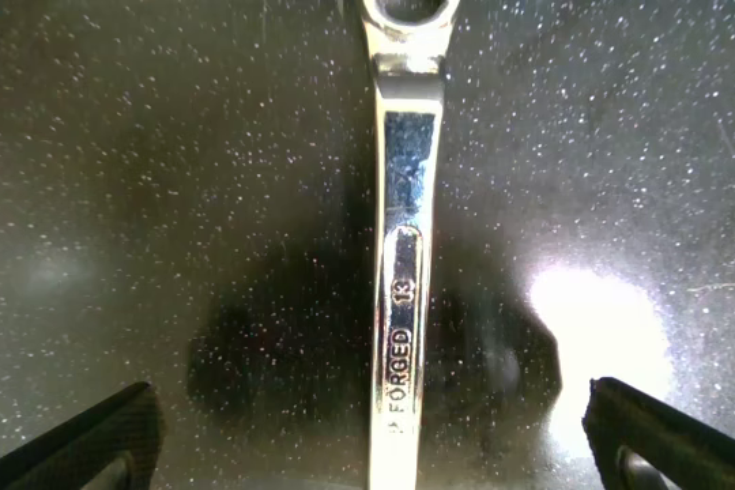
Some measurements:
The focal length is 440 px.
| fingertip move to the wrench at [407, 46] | Right: 0.7 centimeters, up: 7.1 centimeters and forward: 3.6 centimeters |
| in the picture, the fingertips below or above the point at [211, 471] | Above |
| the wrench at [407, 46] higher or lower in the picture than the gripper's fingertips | Higher |
